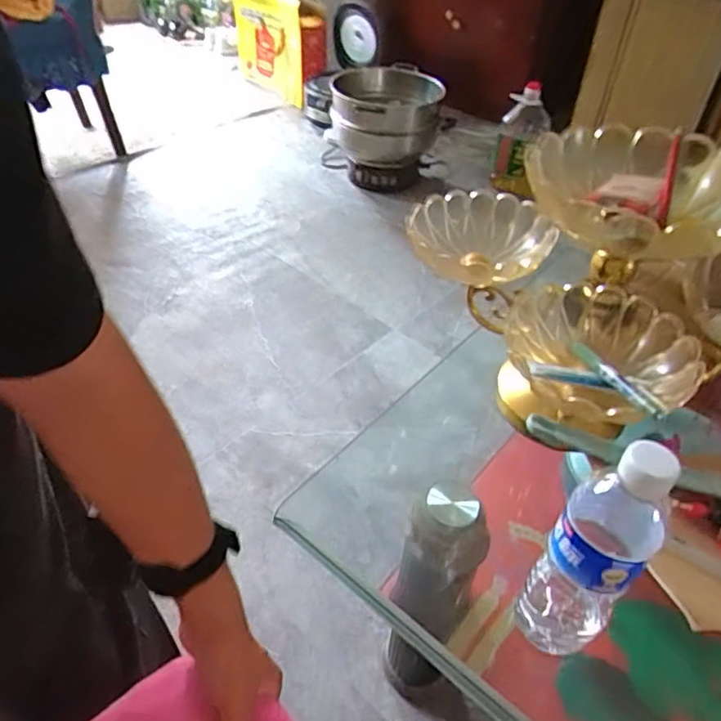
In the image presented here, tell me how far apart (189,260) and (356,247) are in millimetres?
459

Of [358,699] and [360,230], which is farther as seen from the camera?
[360,230]

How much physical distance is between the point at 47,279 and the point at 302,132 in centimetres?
195.2

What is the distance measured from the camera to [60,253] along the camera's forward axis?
0.868 ft

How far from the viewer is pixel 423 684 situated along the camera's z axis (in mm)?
806

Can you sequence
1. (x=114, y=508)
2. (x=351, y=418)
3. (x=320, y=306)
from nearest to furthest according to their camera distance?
(x=114, y=508)
(x=351, y=418)
(x=320, y=306)

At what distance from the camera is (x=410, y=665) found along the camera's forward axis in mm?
812

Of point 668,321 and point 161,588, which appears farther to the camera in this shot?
point 668,321

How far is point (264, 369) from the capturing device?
4.163 feet

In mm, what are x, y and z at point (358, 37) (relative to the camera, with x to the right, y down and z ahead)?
(-7, -1087, 1904)

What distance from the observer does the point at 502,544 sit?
772 millimetres

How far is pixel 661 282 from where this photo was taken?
0.629 meters

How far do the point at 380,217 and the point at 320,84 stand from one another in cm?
57.2

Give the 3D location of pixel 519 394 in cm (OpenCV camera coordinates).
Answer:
(18.1, 3.9, 64.3)

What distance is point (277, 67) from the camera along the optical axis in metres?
2.135

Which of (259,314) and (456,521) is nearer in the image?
(456,521)

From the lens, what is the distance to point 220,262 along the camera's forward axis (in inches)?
60.77

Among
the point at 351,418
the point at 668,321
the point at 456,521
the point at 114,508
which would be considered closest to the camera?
the point at 114,508

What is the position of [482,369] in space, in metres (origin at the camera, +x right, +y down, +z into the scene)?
(0.270, 0.021, 1.253)

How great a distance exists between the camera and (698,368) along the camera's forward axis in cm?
43.7

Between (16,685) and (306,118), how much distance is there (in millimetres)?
1987

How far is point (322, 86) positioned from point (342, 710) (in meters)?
1.772

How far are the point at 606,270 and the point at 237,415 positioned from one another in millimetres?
838
